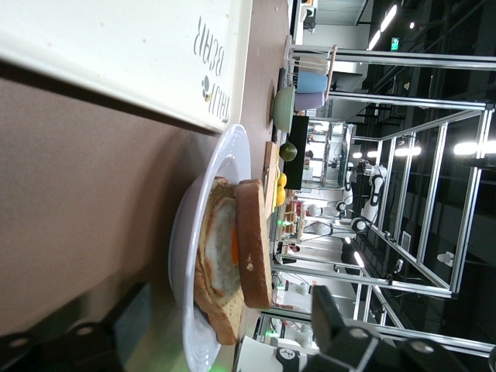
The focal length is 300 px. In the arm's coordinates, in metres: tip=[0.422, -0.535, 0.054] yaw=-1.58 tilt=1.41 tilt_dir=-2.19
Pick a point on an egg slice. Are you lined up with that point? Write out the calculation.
Egg slice: pixel (221, 256)
Going straight down, the gripper lands at: (127, 285)
Gap right in the image ≈ 0.067 m
Gap up in the image ≈ -0.050 m (as if seen from straight overhead; perspective puts the point's pixel above the landing spot)
Image right, in the arm's axes = (cos(yaw), sin(yaw)) = (cos(-1.58), sin(-1.58)) = (-0.009, -1.000)
Image up, in the arm's axes = (-sin(yaw), cos(yaw)) = (1.000, -0.009)
Move = gap right × image right + gap up × image up = 0.067 × (-0.009, -1.000) + (-0.050) × (1.000, -0.009) = (-0.051, -0.067) m
Target = tip + move = (0.422, -0.535) + (-0.051, -0.067) = (0.371, -0.602) m
Distance to move = √((-0.051)² + (-0.067)²) = 0.084 m
Lined up (within 0.02 m)? 0.084 ≥ 0.02, so no
